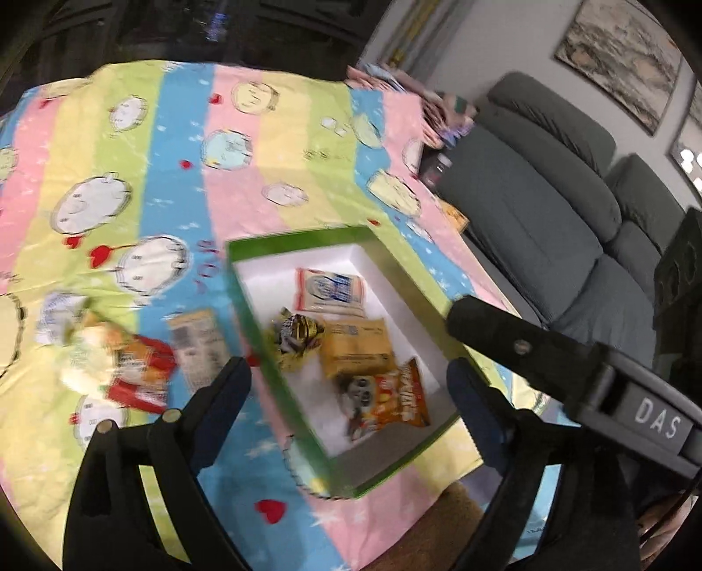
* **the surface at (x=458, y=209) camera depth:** 724 mm
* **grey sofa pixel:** (x=549, y=211)
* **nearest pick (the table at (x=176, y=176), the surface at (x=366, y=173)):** The table at (x=176, y=176)
